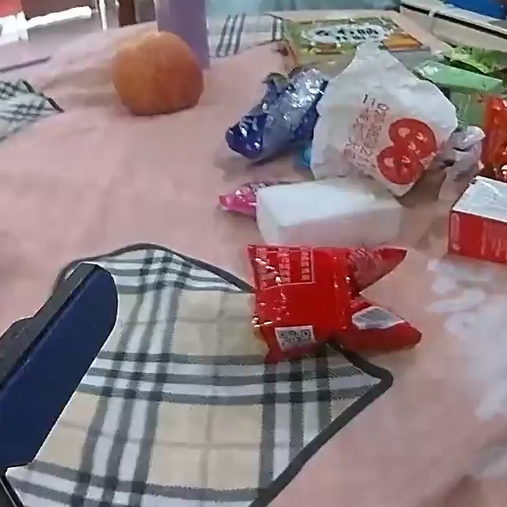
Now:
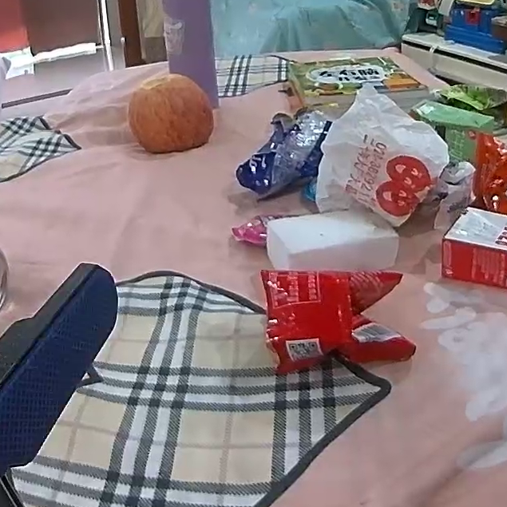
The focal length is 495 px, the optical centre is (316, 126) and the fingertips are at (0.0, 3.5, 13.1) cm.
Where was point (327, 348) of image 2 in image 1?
[321, 335]
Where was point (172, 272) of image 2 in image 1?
[152, 245]
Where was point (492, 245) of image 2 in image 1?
[504, 219]
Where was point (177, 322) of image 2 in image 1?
[157, 301]
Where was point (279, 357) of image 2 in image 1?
[268, 345]
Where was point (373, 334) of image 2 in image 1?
[373, 320]
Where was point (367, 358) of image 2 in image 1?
[366, 345]
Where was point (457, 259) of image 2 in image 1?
[465, 233]
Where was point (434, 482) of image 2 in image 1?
[440, 490]
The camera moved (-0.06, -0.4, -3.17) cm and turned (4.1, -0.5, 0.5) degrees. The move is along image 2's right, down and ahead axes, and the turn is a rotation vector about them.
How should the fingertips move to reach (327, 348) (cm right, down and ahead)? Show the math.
In image 1: (321, 335)
Lens distortion: too large to triangulate
Estimated depth ≈ 22.1 cm
Right of the camera ≈ 0.5 cm
Down from the camera ≈ 10.7 cm
Offset = (right, down, depth) - fingertips = (0.5, 10.7, 22.1) - (0.0, 3.5, 13.1) = (0.5, 7.2, 9.0) cm
If I closed now, would that point be between the fingertips? no
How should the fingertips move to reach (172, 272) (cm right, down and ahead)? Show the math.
In image 1: (152, 245)
Lens distortion: large, but it mostly cancels out here
With the camera's turn undone = (152, 245) rotated by (-4.1, 0.5, -0.5) degrees = (155, 284)
Parallax in x = 155 - 172 = -17 px
Pixels from centre = 155 - 316 = -161 px
Depth = (focal length * move right - pixels from centre * move ahead) / parallax = (495 * (-0.06) - (-161) * (-3.17)) / (-17) = (-29.7 - 510.37) / (-17) = -540.07 / (-17) = 31.8 cm
Right of the camera ≈ -9.9 cm
Down from the camera ≈ 10.0 cm
Offset = (right, down, depth) - fingertips = (-9.9, 10.0, 31.8) - (0.0, 3.5, 13.1) = (-9.9, 6.5, 18.7) cm
If I closed now, would that point be between the fingertips? no
